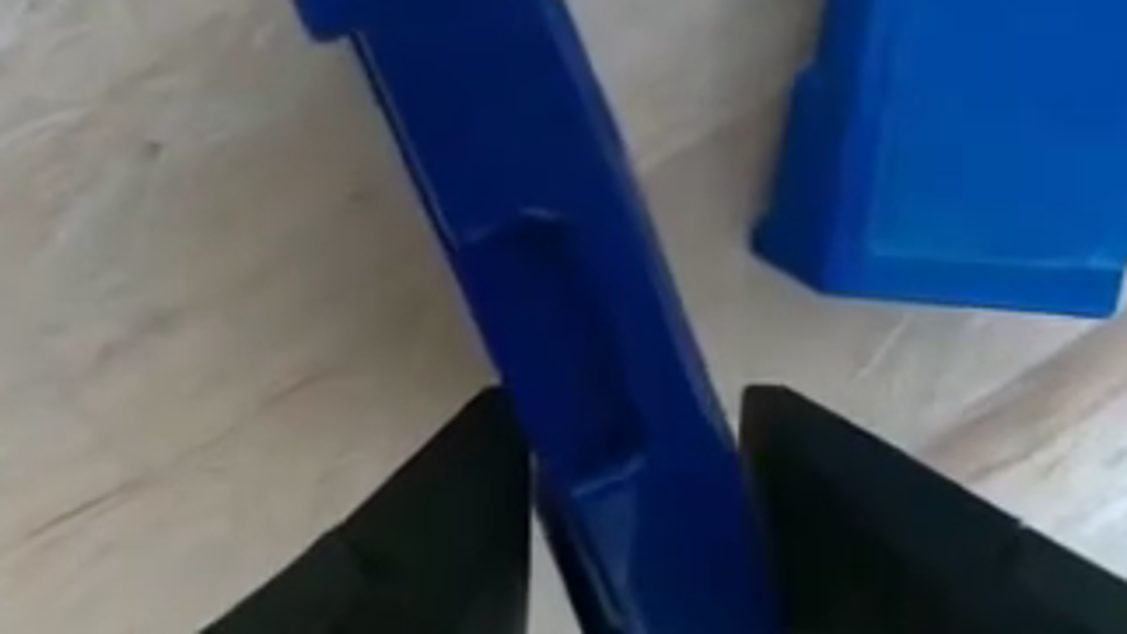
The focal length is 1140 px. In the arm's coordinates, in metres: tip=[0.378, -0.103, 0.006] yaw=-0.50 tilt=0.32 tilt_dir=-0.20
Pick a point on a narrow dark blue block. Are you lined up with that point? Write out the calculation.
Narrow dark blue block: pixel (537, 271)
Spot straight below the gripper: (628, 423)
Gap right in the image ~ -0.017 m
Gap up in the image ~ 0.024 m
Image right, in the arm's axes = (cos(yaw), sin(yaw)) = (cos(-0.50), sin(-0.50)) = (0.878, -0.479)
Image up, in the arm's axes = (-sin(yaw), cos(yaw)) = (0.479, 0.878)
Move = gap right * image right + gap up * image up = -0.017 * (0.878, -0.479) + 0.024 * (0.479, 0.878) = (-0.003, 0.029) m
Target = tip + move = (0.378, -0.103) + (-0.003, 0.029) = (0.375, -0.074) m
Distance to move = sqrt((-0.003)**2 + 0.029**2) = 0.029 m
Lined up (within 0.02 m)? 0.029 >= 0.02, so no
